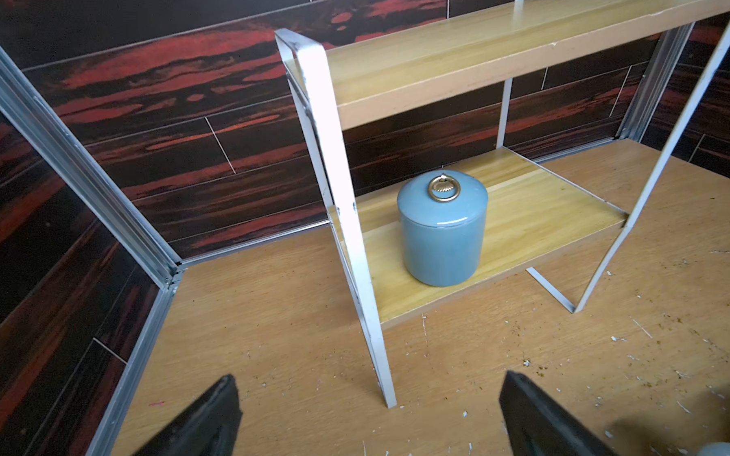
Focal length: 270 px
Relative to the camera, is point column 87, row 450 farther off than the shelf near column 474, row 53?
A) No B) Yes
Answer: B)
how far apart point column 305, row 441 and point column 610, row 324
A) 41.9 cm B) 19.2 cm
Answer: A)
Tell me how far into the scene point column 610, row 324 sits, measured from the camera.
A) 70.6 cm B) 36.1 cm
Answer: B)
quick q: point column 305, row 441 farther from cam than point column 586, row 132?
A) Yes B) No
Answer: B)
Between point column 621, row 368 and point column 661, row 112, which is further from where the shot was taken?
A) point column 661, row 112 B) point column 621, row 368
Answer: A)
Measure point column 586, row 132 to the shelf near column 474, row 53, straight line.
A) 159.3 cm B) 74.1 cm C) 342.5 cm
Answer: B)
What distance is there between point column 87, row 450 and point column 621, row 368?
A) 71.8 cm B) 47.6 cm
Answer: A)
